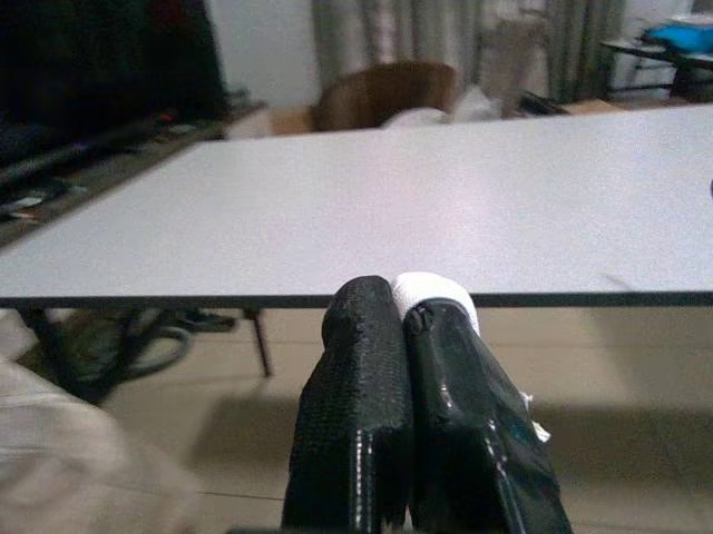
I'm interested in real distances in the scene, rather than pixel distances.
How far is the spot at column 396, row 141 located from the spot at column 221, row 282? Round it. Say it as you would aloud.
twenty-one inches
